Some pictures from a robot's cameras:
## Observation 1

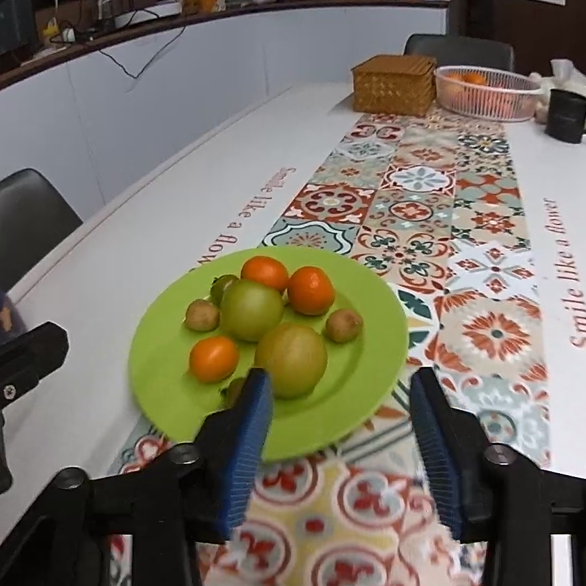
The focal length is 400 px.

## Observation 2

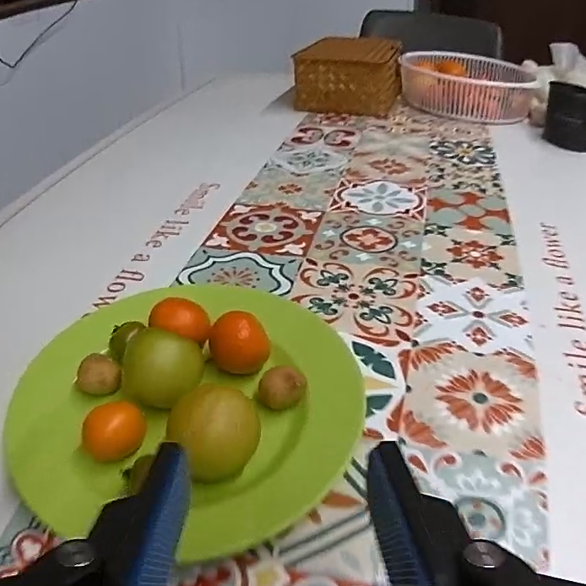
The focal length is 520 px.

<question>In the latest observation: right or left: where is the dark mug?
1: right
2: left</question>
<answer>1</answer>
